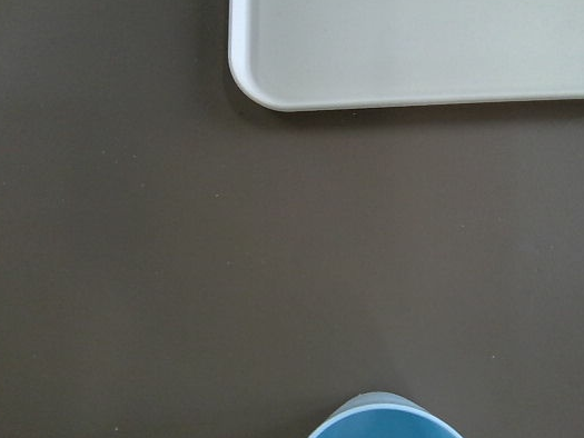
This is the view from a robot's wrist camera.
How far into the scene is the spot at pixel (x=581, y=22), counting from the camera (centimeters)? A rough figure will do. I'd say 28 cm.
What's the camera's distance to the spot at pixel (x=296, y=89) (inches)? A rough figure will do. The spot at pixel (x=296, y=89) sits about 12 in away.
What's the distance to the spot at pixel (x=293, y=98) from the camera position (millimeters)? Roughly 295 mm from the viewpoint.
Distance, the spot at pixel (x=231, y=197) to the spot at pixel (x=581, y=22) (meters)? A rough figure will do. Roughly 0.22 m.
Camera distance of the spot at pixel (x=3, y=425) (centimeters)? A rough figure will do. Somewhere near 29 cm.
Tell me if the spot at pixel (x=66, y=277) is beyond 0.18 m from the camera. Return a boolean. True
